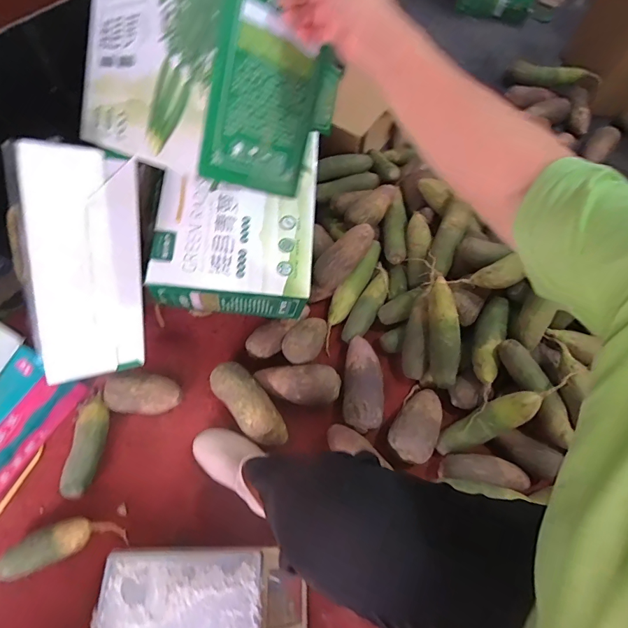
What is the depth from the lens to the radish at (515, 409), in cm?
70.2
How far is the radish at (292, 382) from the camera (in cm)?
77.6
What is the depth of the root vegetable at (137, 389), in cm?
75.5
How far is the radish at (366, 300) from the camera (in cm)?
87.3
